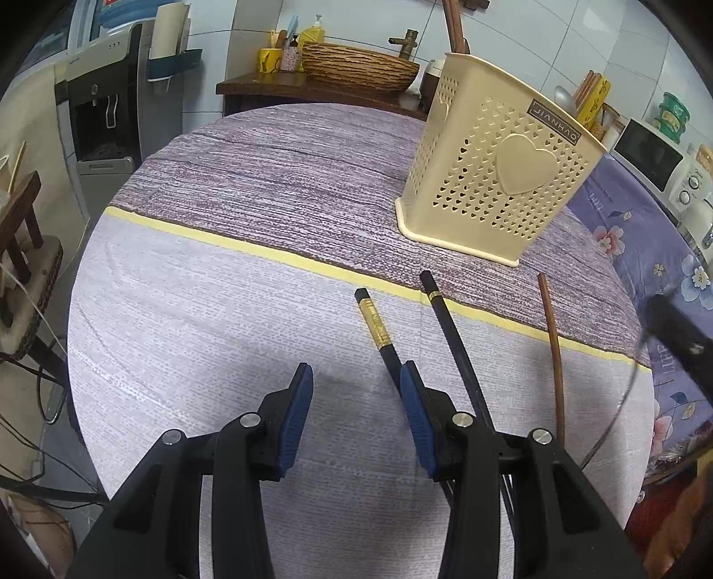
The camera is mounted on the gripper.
Question: Estimate depth: the table seen at 223,312.
A: 5.7 centimeters
B: 14.3 centimeters
C: 3.6 centimeters
D: 9.0 centimeters
Answer: B

Question: I need to know which is nearer the camera, the spot at 437,108 or the bench seen at 201,312.
A: the spot at 437,108
B: the bench seen at 201,312
Answer: B

Question: Distance of the spot at 367,509 from the lens?
A: 9.9 centimeters
B: 16.4 centimeters
Answer: A

Question: In this photo, does the spot at 353,230 lie less than 10 centimeters from the point the shot was taken from?
A: Yes
B: No
Answer: B

Question: Looking at this photo, is the spot at 395,254 or the spot at 157,372 farther from where the picture was taken?
A: the spot at 157,372
B: the spot at 395,254
Answer: B

